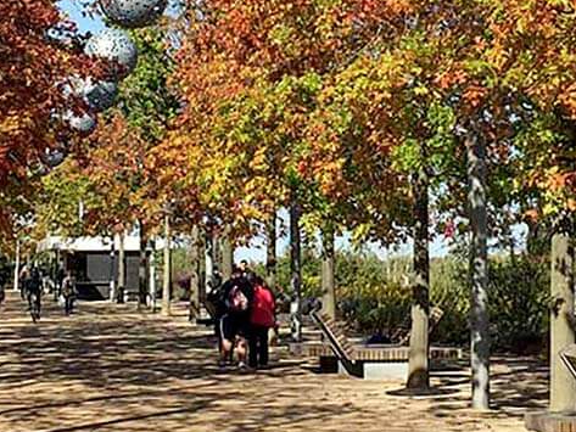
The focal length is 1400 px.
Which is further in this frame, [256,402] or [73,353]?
[73,353]

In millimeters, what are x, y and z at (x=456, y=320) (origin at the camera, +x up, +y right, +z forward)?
(-2574, 4128, 34285)

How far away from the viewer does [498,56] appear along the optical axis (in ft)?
40.4

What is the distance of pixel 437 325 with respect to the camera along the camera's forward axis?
3484cm

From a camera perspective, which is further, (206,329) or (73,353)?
(206,329)

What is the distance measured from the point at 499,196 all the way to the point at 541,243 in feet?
32.7

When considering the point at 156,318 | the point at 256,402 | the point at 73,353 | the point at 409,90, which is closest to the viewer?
the point at 409,90

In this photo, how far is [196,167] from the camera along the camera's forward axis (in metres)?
28.7

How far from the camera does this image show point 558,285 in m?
15.7

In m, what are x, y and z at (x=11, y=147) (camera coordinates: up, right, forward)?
(0.98, -3.98, 20.70)

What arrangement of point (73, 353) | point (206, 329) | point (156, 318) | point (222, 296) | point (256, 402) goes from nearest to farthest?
point (256, 402) < point (222, 296) < point (73, 353) < point (206, 329) < point (156, 318)

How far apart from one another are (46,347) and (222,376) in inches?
425

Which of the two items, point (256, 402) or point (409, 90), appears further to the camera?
point (256, 402)

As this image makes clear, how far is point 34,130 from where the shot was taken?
20.3 m

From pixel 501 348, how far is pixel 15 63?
53.0 ft

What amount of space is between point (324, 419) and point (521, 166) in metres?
4.10

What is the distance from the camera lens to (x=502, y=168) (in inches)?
816

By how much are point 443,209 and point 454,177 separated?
2.25m

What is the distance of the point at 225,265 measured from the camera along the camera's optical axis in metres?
43.7

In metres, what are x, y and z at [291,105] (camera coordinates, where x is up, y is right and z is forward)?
(1.59, 0.06, 20.35)

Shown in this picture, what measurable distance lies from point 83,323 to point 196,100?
18745mm

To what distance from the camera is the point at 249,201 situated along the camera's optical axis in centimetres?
2743

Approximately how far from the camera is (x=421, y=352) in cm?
2116
